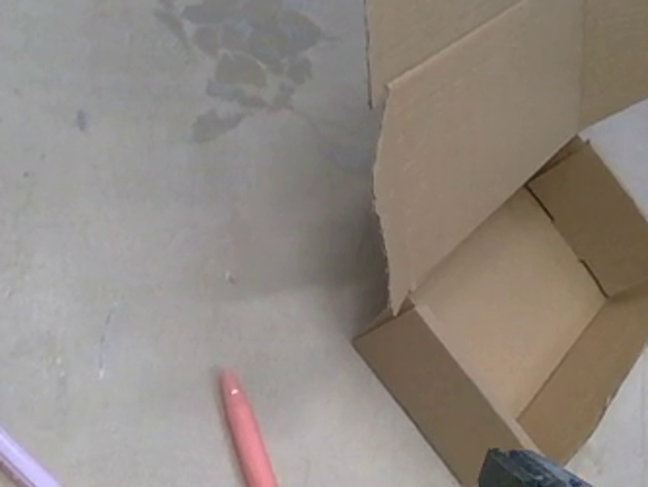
Determine whether point <343, 172> or point <63, 73> is closer to the camera. Return JSON. Answer: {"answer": "point <63, 73>"}
Determine whether point <586, 345> or point <141, 30> is closer to the camera. Return JSON. Answer: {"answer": "point <141, 30>"}
Estimate the distance from the camera to point <71, 90>. Answer in inches. Return JSON. Answer: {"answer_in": 14.6}
Find the depth of point <359, 406>. Answer in inches. Return JSON. Answer: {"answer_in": 15.2}
How far does point <359, 406> sit from point <343, 172> in inches? Return JSON. Answer: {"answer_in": 4.9}
what is distance of point <104, 133> to the camera
Answer in inches. Return JSON. Answer: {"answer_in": 14.6}
